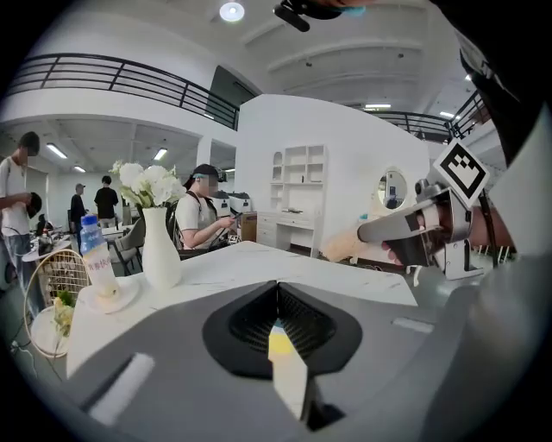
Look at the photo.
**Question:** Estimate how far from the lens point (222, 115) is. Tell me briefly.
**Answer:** Looks like 2.84 m.

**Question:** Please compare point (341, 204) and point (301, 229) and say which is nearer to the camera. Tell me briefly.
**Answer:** Point (341, 204) sits closer.

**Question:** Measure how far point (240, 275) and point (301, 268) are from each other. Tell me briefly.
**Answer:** I'd say 0.20 m.

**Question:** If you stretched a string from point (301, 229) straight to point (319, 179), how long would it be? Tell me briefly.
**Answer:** Just about 0.97 m.

